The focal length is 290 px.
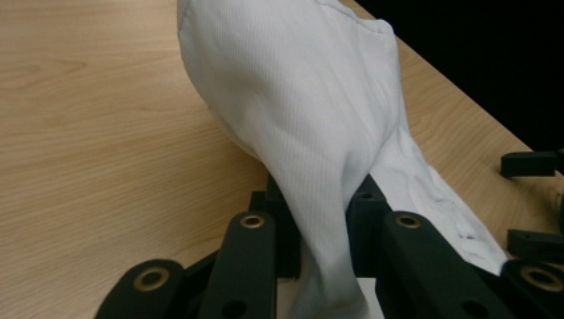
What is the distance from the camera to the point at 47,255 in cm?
12.4

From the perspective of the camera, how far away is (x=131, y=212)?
0.482 ft

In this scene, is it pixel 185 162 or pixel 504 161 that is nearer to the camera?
pixel 185 162

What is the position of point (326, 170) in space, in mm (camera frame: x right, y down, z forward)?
(12, 3, 77)

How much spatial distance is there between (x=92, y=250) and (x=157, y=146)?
6.7 cm

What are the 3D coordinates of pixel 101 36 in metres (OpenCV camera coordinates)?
(-0.135, -0.092, 0.214)

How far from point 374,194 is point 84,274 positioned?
0.127 metres

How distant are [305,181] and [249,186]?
0.351ft

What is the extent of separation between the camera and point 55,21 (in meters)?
0.207

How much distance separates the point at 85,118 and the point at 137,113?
28 millimetres

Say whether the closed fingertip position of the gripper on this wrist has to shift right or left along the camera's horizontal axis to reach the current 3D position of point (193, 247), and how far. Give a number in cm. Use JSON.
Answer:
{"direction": "left", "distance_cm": 5.5}

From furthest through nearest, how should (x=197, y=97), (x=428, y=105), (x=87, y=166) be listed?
(x=428, y=105), (x=197, y=97), (x=87, y=166)

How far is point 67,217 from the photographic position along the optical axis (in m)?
0.136

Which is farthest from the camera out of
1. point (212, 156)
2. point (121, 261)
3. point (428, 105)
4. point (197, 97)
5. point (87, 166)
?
point (428, 105)

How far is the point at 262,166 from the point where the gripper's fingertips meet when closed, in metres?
0.083

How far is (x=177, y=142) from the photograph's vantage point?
18.2cm

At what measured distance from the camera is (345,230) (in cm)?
7.9

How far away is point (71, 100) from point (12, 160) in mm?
48

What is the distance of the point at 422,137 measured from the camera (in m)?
0.279

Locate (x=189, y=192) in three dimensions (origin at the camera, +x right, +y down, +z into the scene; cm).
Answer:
(-5.3, 1.9, 16.5)

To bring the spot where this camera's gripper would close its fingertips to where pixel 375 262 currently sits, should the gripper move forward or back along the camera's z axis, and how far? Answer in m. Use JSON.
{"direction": "back", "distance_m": 0.032}

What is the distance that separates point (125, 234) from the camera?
0.460 feet

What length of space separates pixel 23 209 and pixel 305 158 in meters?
0.138

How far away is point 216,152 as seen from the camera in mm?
188

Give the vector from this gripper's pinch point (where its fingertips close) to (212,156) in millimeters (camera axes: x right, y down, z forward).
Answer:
(-54, -10, 71)

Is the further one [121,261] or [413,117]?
[413,117]
